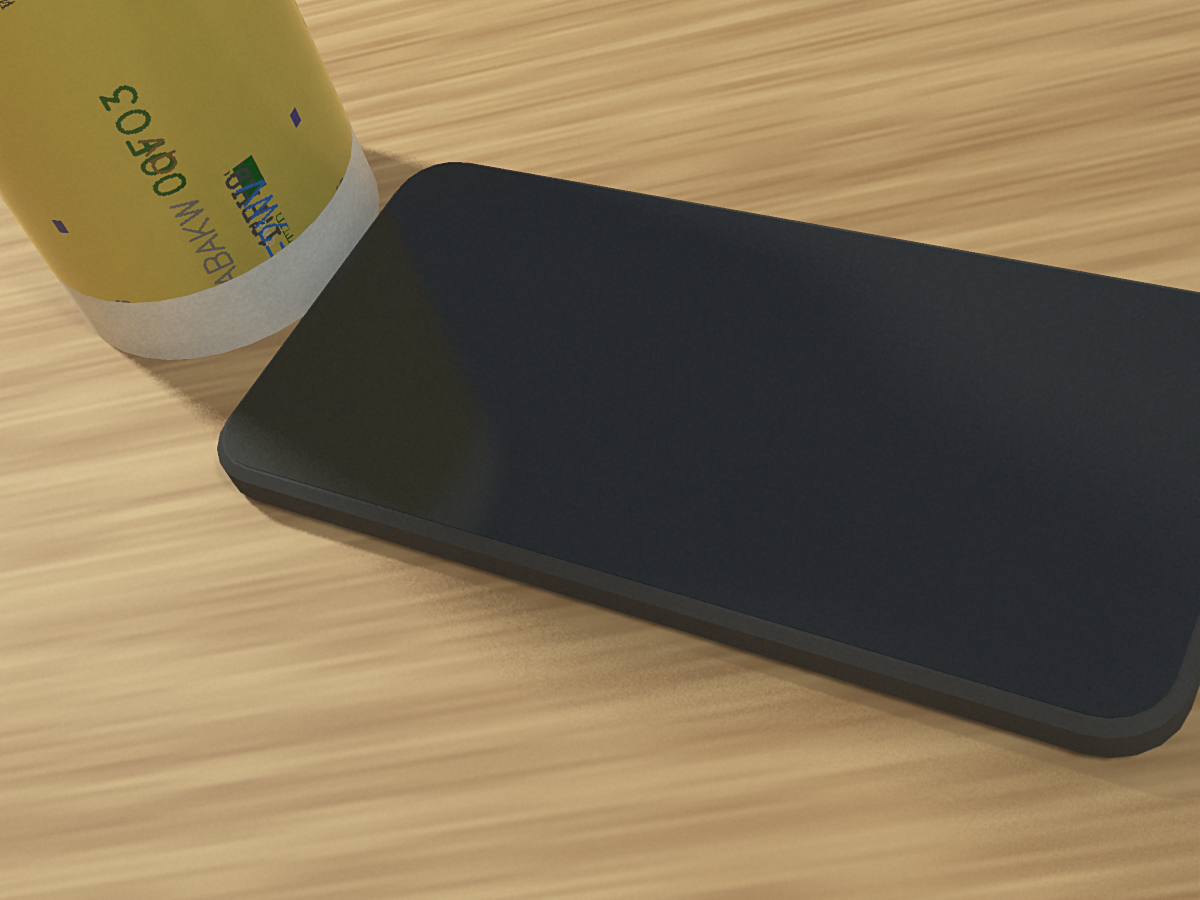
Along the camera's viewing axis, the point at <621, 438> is 256 mm out.
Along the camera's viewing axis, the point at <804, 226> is 275 mm out.
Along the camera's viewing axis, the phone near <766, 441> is 249 mm out.
